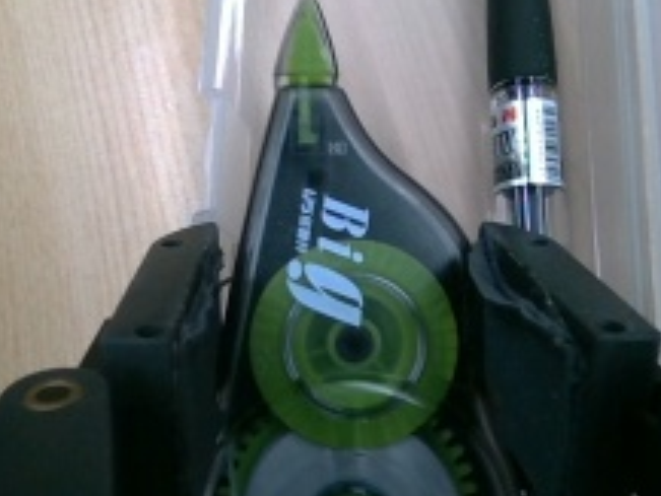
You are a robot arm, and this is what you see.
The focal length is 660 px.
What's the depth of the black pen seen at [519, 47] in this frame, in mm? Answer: About 122 mm.
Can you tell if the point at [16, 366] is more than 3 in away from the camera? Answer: yes
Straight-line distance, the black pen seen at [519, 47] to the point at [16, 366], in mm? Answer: Estimated: 114 mm.
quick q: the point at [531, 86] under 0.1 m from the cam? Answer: no
